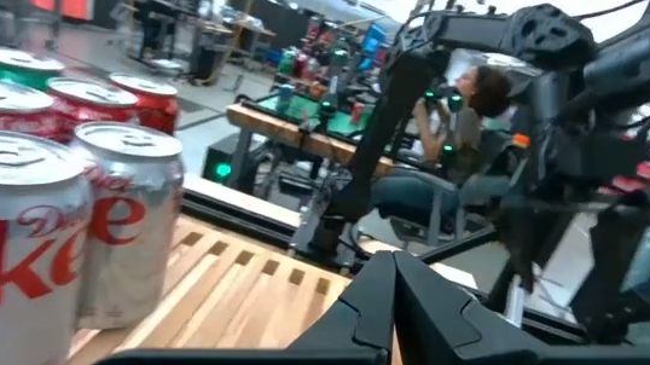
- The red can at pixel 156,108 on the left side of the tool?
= Yep.
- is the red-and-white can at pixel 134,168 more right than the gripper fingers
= Nope.
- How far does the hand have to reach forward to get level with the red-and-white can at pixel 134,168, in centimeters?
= 11.5
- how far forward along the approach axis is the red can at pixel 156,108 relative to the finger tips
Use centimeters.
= 24.8
